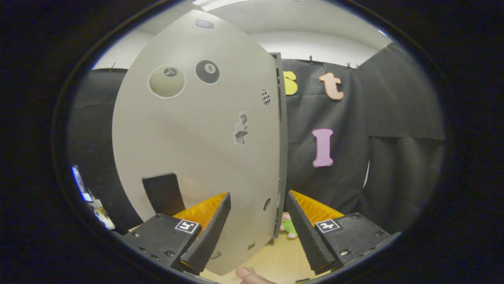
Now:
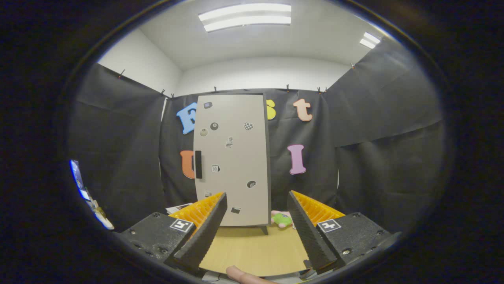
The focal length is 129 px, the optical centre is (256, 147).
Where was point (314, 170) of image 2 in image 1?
[341, 163]
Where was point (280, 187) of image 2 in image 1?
[299, 181]
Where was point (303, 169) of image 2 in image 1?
[329, 161]
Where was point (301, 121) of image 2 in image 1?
[329, 99]
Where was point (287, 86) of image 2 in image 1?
[310, 57]
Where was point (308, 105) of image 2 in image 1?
[337, 80]
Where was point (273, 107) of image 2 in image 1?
[294, 80]
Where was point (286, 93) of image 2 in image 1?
[309, 65]
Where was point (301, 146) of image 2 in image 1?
[329, 132]
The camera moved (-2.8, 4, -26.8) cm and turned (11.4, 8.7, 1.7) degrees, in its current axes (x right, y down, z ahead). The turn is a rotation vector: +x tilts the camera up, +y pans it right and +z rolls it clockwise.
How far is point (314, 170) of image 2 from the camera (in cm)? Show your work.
In image 1: (341, 163)
Lens distortion: too large to triangulate
Depth by eye ≈ 114.8 cm
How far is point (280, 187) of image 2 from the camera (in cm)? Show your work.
In image 1: (299, 181)
Lens distortion: too large to triangulate
Depth by eye ≈ 112.3 cm
